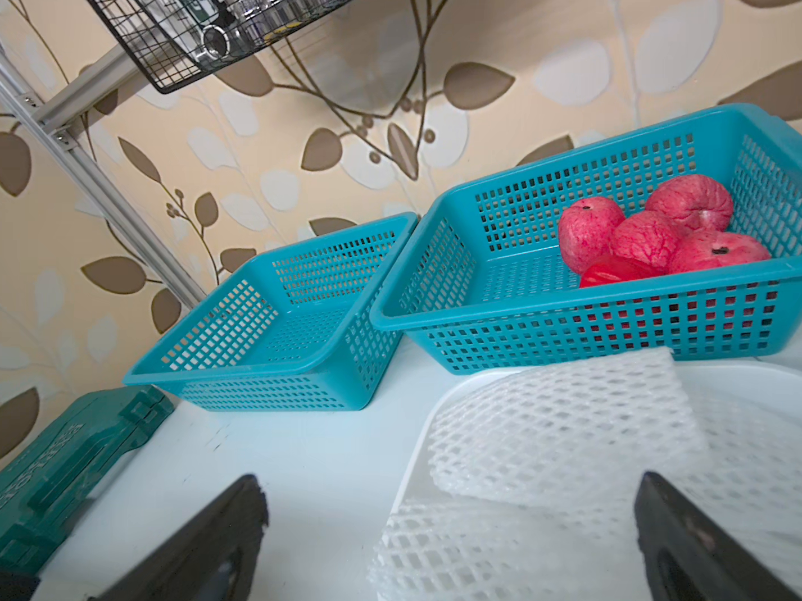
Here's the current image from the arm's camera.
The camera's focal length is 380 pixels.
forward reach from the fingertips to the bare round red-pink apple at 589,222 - 30.7 centimeters.
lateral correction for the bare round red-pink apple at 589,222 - Right.
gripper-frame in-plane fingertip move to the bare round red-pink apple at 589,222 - Right by 14.7 centimeters / down by 3.2 centimeters.
